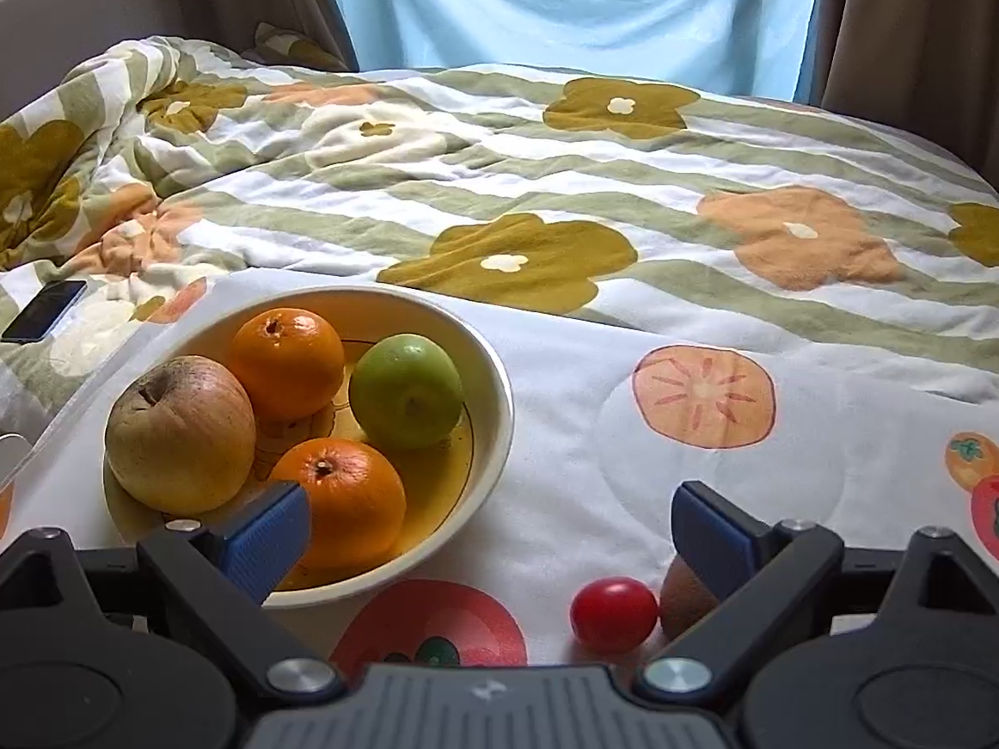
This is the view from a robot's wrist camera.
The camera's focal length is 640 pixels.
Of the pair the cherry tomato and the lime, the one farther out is the lime.
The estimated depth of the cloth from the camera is 32 centimetres.
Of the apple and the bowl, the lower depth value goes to the apple.
